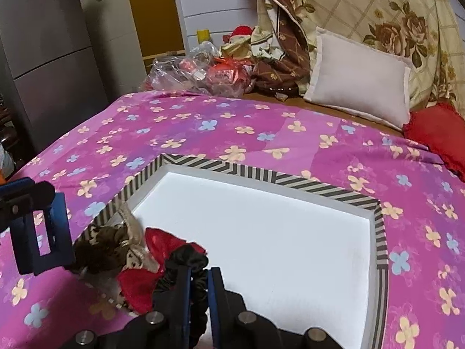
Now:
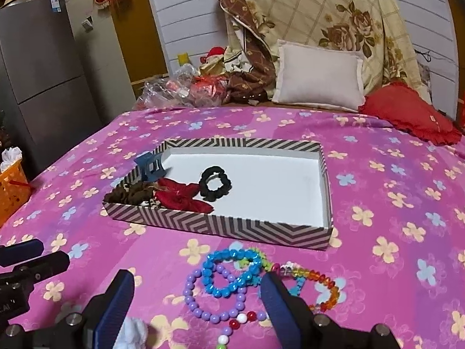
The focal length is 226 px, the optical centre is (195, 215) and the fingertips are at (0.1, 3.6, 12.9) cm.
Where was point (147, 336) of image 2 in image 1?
out of view
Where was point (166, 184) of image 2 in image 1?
[148, 241]
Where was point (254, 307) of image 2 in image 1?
out of view
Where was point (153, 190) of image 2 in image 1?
[128, 253]
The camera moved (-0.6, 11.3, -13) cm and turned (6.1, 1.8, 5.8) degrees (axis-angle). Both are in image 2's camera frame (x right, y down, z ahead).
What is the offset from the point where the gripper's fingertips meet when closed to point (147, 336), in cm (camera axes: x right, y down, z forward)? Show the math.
Match in image 1: out of view, so can't triangulate
Estimated depth ≈ 20.0 cm
Right of the camera ≈ -4.7 cm
Down from the camera ≈ 12.1 cm
Offset = (right, down, depth) - fingertips = (-4.7, 12.1, 20.0) - (0.1, 3.6, 12.9) = (-4.8, 8.5, 7.1) cm
Is that point where the fingertips would close? no
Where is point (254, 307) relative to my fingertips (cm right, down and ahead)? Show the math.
Match in image 1: out of view, so can't triangulate
Estimated depth ≈ 20.3 cm
Right of the camera ≈ 5.8 cm
Down from the camera ≈ 9.0 cm
Offset = (right, down, depth) - fingertips = (5.8, 9.0, 20.3) - (0.1, 3.6, 12.9) = (5.7, 5.4, 7.4) cm
Is that point where the fingertips would close? no
